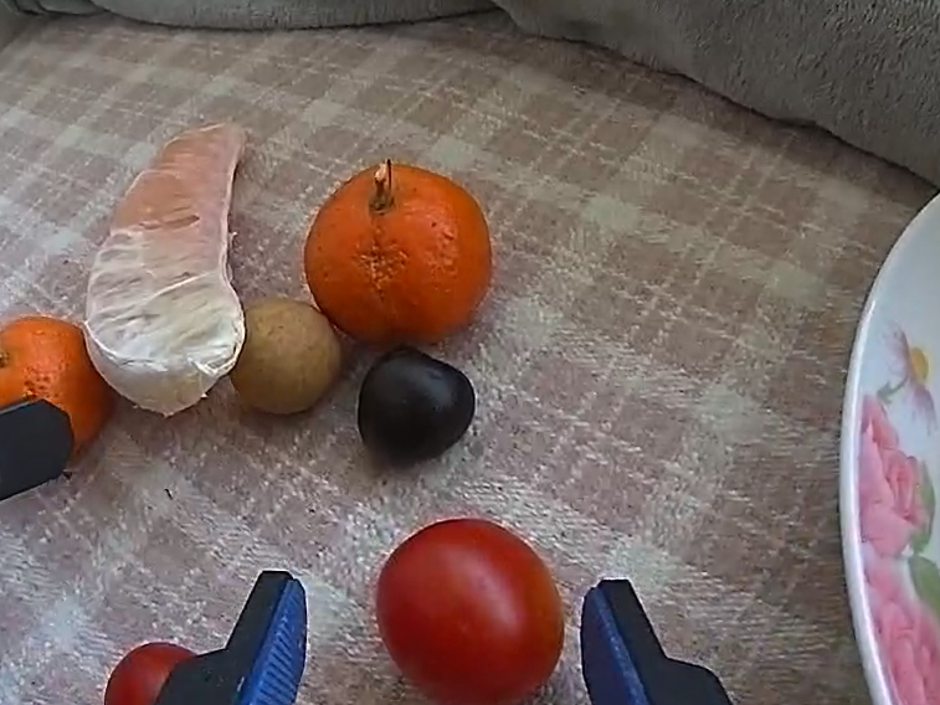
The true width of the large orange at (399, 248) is 1.6 inches.
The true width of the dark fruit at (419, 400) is 0.9 inches.
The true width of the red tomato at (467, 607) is 1.1 inches.
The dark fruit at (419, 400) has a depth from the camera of 5.9 inches.
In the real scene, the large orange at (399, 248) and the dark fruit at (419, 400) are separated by 1.2 inches, point to point.
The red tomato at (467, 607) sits 4.6 inches from the camera.
